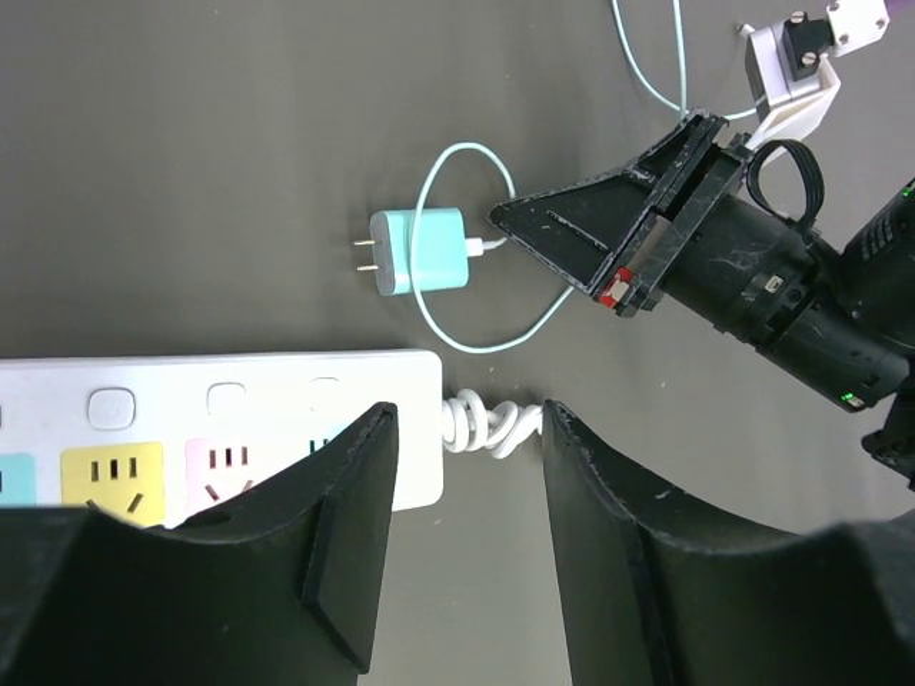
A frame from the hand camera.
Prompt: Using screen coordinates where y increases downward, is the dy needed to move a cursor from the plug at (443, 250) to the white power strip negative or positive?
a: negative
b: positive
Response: b

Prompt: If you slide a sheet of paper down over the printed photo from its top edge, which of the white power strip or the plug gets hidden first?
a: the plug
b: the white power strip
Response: a

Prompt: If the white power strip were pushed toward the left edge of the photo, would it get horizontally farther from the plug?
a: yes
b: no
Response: a

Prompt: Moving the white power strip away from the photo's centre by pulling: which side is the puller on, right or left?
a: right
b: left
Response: b

